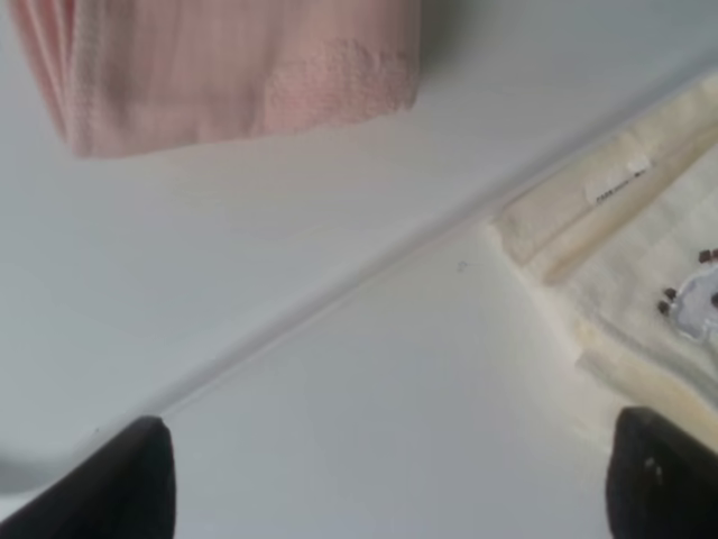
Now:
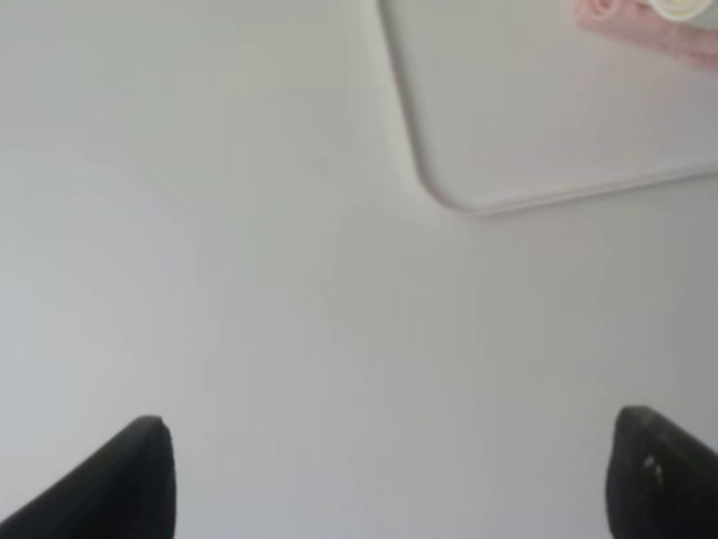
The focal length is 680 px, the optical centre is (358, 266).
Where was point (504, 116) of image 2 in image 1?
[70, 302]
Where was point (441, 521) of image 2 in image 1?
out of view
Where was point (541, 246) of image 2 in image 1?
[203, 462]
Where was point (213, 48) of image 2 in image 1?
out of view
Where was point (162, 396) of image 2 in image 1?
out of view
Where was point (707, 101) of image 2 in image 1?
[371, 159]
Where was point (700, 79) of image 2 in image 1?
[349, 128]
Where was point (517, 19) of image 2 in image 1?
[24, 145]
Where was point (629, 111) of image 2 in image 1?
[260, 220]
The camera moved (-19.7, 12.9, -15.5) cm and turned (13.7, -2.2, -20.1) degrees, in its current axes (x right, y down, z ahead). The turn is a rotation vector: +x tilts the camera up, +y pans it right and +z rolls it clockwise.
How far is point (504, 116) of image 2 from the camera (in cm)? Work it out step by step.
In image 1: (70, 302)
Lens distortion: small
With the camera's turn undone = (70, 302) rotated by (-13.7, 2.2, 20.1) degrees = (70, 365)
Shift in x = 70 - 504 = -434 px
Pixels from centre = 70 - 358 = -288 px
Depth = (focal length * move right - pixels from centre * move ahead) / shift = (680 * (-19.7) - (-288) * (-15.5)) / (-434) = (-13396 - 4464) / (-434) = -17860 / (-434) = 41.2 cm
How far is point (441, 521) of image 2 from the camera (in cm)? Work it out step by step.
In image 1: out of view, so can't triangulate
Estimated depth ~ 39.4 cm
